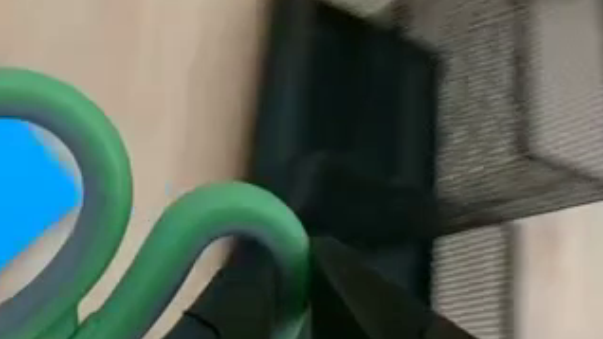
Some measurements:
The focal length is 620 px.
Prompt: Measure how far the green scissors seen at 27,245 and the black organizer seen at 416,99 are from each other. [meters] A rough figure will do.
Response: 0.17m

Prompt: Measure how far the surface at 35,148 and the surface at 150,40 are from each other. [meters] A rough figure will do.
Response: 0.07m

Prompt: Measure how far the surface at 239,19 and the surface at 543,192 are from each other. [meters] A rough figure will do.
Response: 0.14m

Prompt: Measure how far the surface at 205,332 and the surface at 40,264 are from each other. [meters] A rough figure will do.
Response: 0.16m

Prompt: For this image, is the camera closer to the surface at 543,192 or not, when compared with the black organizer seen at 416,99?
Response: yes

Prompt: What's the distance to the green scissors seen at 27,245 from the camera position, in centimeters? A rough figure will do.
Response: 20cm

